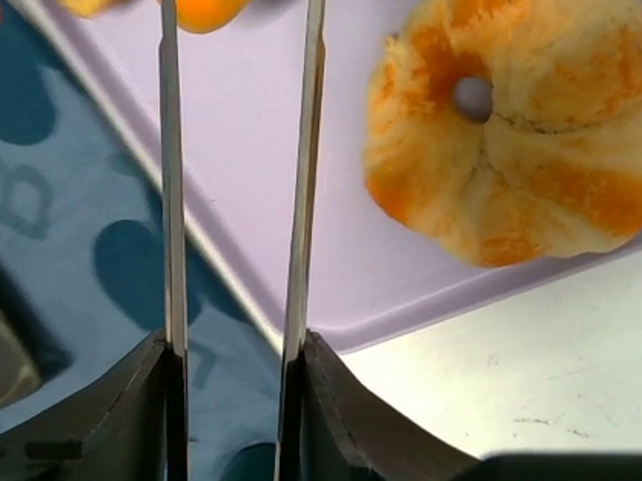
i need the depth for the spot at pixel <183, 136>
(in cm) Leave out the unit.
28.5
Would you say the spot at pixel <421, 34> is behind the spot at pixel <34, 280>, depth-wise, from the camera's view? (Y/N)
N
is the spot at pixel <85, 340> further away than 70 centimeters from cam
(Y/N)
N
